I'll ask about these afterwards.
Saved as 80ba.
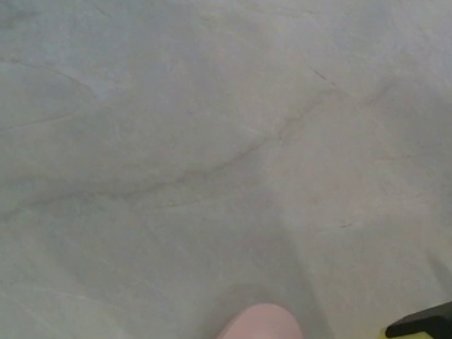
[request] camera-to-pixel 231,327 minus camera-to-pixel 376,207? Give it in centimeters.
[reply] -8.7 centimetres
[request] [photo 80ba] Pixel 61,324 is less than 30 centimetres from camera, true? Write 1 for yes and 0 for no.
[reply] 1
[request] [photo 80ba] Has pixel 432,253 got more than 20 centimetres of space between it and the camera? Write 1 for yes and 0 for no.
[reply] 1
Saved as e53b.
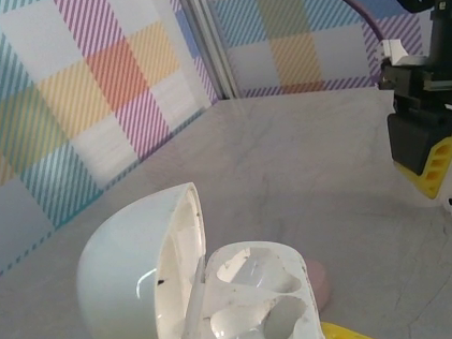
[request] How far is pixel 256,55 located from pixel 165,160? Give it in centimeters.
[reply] 29.4 centimetres
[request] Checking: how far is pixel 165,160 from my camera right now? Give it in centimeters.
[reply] 64.7 centimetres
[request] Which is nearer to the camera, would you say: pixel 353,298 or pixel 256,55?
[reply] Pixel 353,298
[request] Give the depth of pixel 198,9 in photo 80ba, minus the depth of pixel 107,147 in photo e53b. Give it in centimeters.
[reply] -32.4 centimetres
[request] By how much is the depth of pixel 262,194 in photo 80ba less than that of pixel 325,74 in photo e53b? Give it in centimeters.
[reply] 44.4 centimetres
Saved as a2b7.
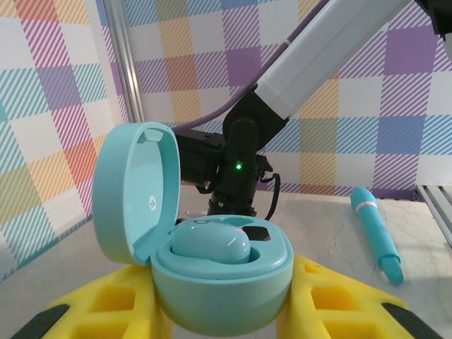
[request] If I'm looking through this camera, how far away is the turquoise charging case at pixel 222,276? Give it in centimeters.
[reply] 5.9 centimetres
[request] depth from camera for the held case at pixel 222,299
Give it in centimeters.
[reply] 5.9 centimetres
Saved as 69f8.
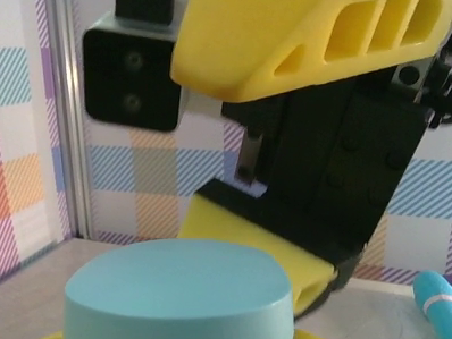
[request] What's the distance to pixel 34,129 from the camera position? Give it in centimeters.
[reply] 75.0 centimetres
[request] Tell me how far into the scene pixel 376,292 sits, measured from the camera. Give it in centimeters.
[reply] 62.3 centimetres
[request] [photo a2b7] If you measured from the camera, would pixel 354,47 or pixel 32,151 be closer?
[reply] Pixel 354,47
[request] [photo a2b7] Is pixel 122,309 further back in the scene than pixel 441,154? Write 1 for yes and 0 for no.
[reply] 0
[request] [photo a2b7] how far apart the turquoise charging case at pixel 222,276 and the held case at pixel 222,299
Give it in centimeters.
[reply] 0.5 centimetres
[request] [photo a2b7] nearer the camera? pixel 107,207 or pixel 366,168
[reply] Pixel 107,207
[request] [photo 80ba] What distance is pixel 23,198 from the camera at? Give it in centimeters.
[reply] 25.3 centimetres
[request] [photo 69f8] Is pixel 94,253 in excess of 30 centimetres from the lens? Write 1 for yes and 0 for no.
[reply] 1
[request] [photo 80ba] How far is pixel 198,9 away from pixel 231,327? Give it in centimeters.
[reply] 21.7 centimetres
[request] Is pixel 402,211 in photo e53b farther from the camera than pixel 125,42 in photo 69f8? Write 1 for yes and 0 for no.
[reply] 1
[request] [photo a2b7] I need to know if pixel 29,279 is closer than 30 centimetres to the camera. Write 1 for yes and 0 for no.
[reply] 0
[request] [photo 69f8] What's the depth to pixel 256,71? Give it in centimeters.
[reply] 7.6 centimetres
